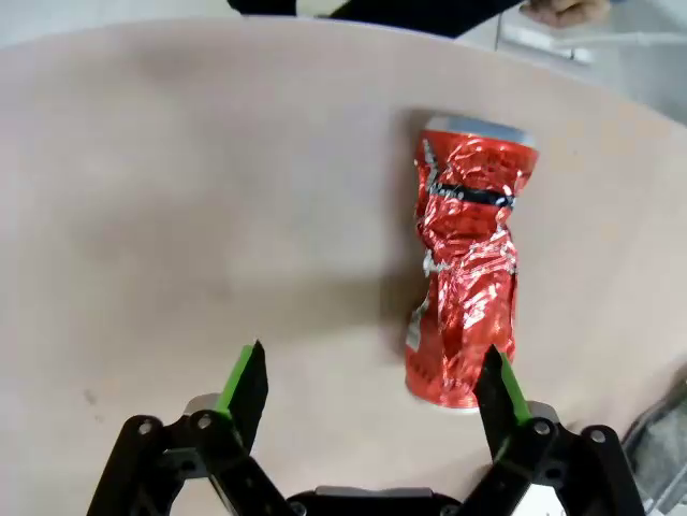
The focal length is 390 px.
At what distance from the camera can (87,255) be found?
0.467 ft

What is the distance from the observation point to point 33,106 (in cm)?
11.6

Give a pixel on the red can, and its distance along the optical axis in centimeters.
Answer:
(468, 269), 15.2 centimeters

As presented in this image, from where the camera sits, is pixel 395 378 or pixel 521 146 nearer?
pixel 521 146

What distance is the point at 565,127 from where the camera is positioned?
0.638 feet

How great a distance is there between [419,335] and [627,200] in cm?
20.0

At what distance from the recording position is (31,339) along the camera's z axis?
14.2cm

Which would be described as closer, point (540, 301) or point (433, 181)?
point (433, 181)

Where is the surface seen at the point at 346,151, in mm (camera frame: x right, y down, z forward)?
(1, -49, 163)

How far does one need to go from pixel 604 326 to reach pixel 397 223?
0.710ft

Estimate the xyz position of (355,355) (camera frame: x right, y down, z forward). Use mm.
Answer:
(6, 47, 197)

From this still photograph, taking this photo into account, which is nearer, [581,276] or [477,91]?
[477,91]

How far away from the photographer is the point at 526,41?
1037mm

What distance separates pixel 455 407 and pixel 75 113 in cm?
20.9

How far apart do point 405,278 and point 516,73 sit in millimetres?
125

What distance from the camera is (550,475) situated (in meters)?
0.090

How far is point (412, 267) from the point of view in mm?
191

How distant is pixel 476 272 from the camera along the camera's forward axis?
152 mm
